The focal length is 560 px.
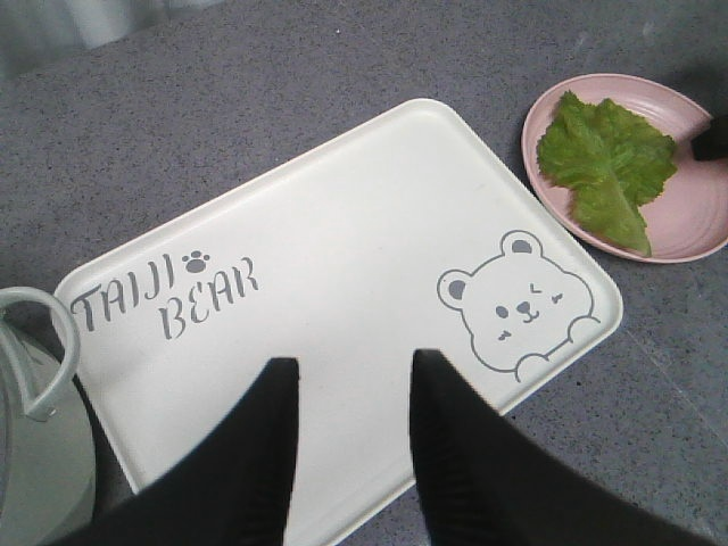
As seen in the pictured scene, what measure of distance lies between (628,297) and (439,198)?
0.170m

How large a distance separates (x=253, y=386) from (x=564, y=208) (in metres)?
0.434

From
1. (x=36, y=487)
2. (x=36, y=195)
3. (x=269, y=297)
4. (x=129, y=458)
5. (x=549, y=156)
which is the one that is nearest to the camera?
(x=36, y=487)

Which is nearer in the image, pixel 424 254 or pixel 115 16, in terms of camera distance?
pixel 424 254

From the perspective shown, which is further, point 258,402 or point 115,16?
point 115,16

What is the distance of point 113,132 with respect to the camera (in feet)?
1.610

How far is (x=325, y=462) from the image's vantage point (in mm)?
379

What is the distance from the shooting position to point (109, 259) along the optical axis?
429 millimetres

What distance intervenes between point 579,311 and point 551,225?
0.075m

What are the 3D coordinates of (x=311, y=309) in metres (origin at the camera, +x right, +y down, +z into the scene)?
(-0.029, 0.045, 0.425)

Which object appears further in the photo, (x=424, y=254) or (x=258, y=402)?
(x=424, y=254)

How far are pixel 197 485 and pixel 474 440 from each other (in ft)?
0.128

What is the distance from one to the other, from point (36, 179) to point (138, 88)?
12.1cm

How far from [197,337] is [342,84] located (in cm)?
27.2

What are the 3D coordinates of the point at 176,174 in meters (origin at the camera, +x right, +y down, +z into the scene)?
(-0.146, -0.065, 0.476)

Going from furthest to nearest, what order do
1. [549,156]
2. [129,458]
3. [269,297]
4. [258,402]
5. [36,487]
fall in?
[549,156]
[269,297]
[129,458]
[36,487]
[258,402]

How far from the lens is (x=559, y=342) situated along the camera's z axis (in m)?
0.428

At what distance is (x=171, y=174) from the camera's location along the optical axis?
0.475 metres

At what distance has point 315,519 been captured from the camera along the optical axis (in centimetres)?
36.3

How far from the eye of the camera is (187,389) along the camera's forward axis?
394mm

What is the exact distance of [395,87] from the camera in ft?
1.752

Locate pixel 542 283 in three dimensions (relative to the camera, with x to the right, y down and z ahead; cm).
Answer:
(15.3, 2.6, 44.9)

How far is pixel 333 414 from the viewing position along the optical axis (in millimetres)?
392
